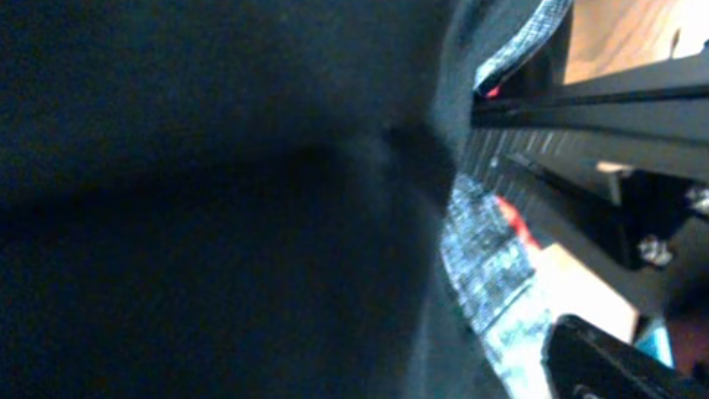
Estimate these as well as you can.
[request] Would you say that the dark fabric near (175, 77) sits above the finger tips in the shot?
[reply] yes
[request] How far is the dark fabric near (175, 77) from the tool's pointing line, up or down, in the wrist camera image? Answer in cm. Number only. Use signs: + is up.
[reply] 5.3
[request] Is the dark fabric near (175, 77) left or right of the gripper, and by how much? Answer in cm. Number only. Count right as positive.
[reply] -2.6
